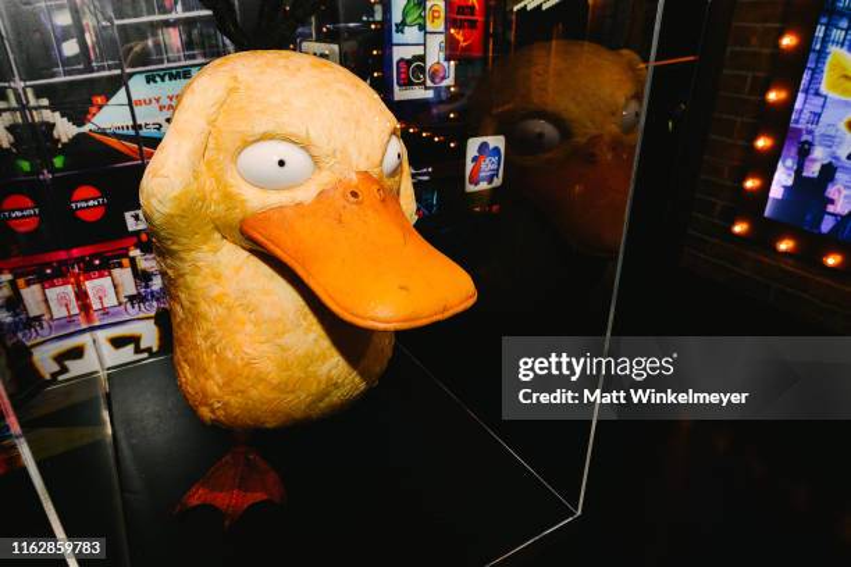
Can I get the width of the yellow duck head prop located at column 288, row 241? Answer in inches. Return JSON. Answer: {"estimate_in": 13.9}
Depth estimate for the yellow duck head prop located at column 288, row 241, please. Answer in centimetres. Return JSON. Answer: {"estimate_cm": 80.3}
